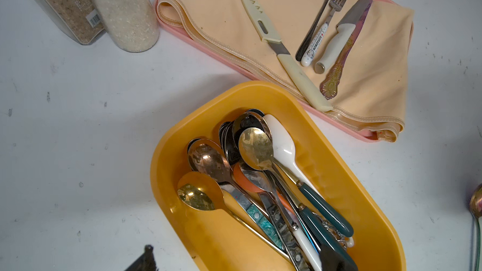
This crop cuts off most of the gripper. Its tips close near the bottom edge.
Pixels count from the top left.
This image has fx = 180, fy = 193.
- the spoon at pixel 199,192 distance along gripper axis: 9.2 centimetres.
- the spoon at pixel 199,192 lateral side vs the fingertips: Left.
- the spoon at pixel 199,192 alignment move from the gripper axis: Left 4.1 centimetres / down 3.2 centimetres.
